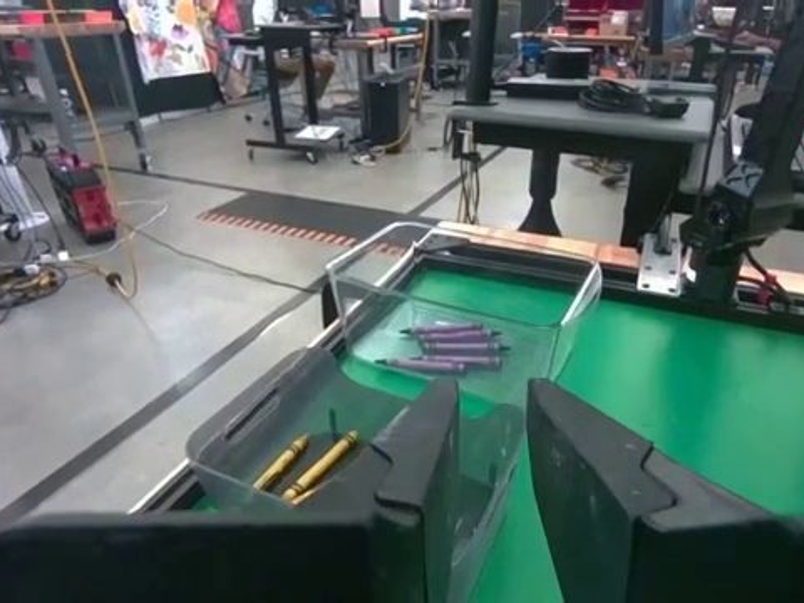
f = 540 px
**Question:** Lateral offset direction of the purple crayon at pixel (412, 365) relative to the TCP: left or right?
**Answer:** For the purple crayon at pixel (412, 365), it's left.

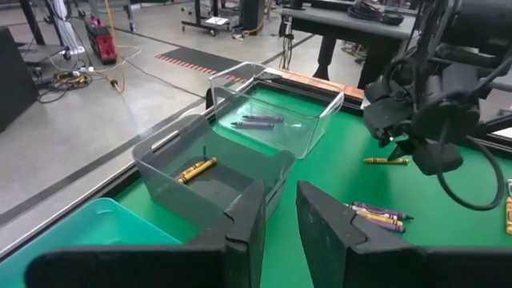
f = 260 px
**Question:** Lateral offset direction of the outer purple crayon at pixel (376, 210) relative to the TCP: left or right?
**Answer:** For the outer purple crayon at pixel (376, 210), it's right.

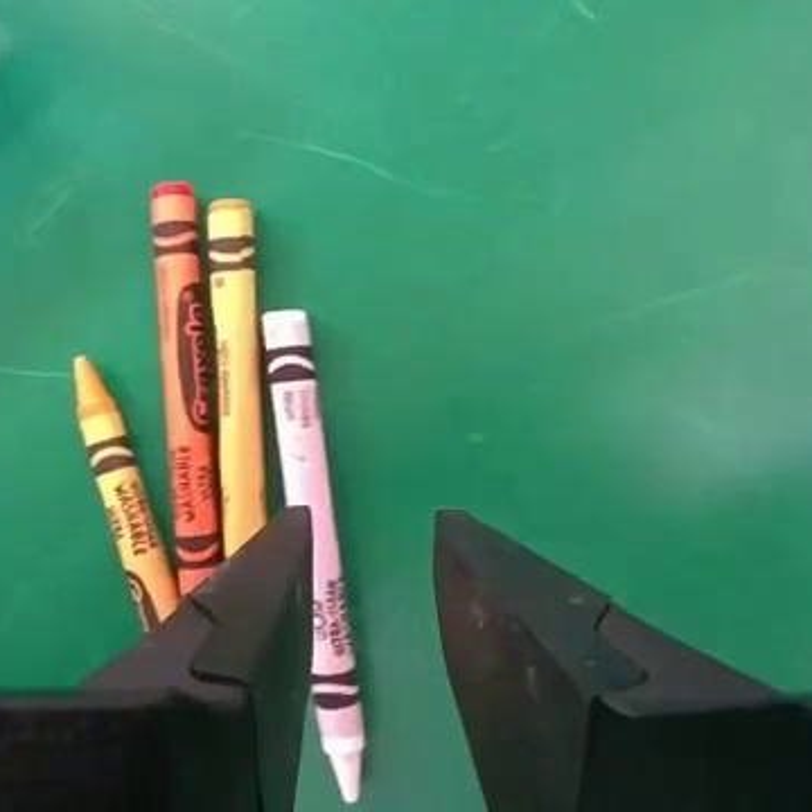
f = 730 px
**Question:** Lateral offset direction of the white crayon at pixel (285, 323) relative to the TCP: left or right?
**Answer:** For the white crayon at pixel (285, 323), it's left.

